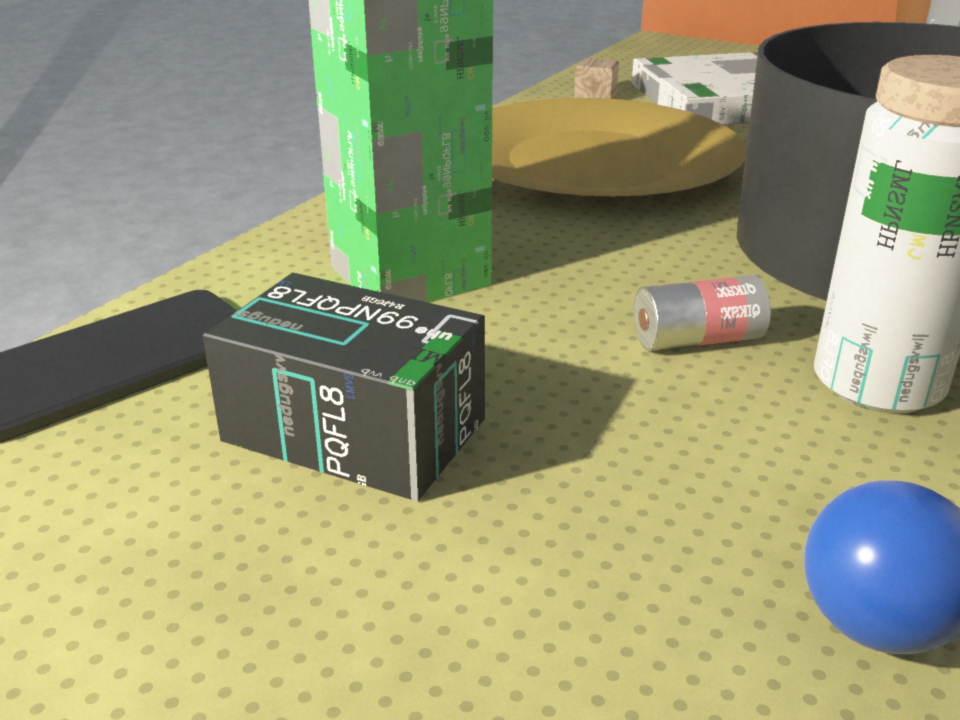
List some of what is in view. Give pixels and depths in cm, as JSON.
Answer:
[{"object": "plate", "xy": [609, 147], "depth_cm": 76.0}, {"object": "battery", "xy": [701, 312], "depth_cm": 48.6}]

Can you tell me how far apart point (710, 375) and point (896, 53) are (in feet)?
1.013

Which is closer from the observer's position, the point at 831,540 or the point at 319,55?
the point at 831,540

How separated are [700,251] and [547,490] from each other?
0.258m

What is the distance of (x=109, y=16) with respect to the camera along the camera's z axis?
4617mm

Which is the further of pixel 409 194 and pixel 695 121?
pixel 695 121

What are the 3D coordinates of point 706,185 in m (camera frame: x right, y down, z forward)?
(0.163, -0.125, 0.702)

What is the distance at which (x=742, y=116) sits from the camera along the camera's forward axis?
821mm

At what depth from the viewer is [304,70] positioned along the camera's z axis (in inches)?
149.55

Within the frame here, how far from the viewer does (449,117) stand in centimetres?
50.1

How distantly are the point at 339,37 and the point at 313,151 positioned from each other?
2.596 m

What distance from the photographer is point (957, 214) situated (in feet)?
1.302

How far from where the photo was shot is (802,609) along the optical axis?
1.144 ft

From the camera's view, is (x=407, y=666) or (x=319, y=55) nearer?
(x=407, y=666)

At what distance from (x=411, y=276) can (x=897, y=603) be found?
310 mm

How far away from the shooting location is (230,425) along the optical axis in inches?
16.77

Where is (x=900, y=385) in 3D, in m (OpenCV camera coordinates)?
(0.189, 0.011, 0.440)

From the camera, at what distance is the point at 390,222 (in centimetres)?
51.1
